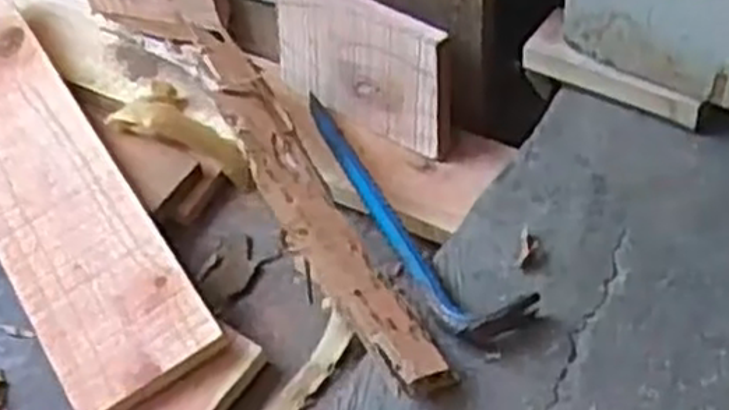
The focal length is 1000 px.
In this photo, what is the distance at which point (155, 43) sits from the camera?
0.882 meters

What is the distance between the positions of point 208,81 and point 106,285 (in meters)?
0.179

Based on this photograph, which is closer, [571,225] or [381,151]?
[571,225]

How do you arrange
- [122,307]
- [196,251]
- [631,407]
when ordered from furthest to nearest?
1. [196,251]
2. [122,307]
3. [631,407]

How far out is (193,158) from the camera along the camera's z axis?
2.846 ft

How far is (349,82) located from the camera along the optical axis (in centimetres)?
86.0

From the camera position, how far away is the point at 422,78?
2.623 feet

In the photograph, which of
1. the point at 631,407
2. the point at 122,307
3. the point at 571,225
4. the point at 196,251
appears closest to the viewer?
the point at 631,407

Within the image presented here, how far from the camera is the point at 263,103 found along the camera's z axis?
30.76 inches

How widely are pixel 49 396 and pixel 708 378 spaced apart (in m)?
0.487

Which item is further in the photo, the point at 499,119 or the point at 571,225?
the point at 499,119

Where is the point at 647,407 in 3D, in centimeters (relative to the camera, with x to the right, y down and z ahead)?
(17.1, 12.3, 60.0)

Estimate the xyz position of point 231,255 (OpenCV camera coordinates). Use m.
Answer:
(-0.112, 0.043, 0.840)

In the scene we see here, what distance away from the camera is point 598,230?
67.8 cm

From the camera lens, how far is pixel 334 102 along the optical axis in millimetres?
883

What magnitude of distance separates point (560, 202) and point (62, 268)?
1.284 ft

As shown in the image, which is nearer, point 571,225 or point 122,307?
point 571,225

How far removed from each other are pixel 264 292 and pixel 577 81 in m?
0.303

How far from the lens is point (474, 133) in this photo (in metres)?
0.864

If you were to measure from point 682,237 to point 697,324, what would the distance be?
65 mm

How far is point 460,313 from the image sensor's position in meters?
0.626

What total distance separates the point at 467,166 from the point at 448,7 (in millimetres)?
134

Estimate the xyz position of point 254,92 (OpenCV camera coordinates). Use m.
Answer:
(-0.087, -0.089, 0.787)
